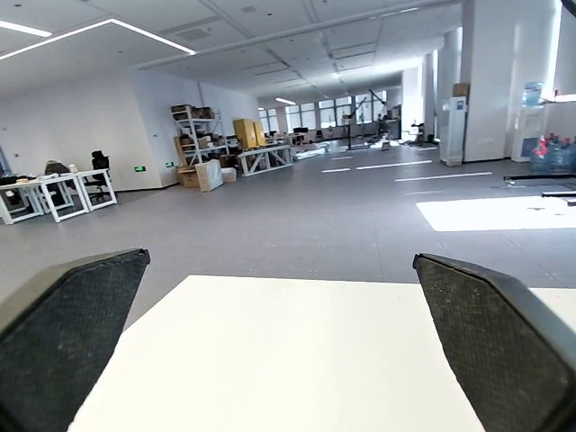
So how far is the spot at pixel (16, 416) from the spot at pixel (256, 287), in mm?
497 millimetres
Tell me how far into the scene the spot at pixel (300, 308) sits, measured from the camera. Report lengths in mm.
463 millimetres
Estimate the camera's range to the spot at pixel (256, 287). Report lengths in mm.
538 millimetres
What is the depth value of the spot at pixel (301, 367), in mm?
349 millimetres
